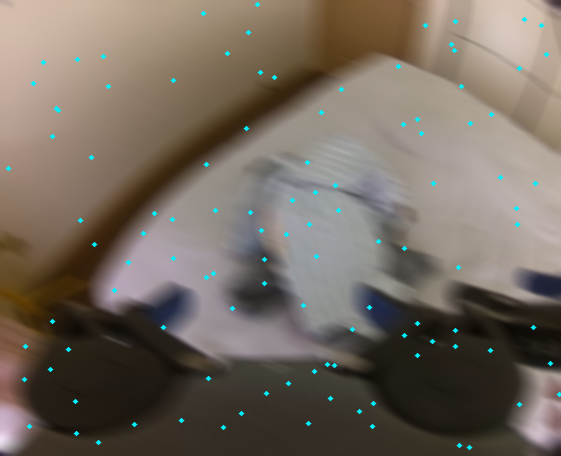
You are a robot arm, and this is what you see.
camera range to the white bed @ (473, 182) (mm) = 530
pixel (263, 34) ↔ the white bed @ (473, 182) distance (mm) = 1497
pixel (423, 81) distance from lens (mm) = 882
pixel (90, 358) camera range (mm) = 51
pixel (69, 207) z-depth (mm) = 927
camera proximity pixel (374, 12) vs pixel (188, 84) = pixel (188, 84)
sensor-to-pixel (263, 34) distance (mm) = 1339
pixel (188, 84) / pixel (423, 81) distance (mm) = 1135
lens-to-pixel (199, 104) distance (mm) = 1306
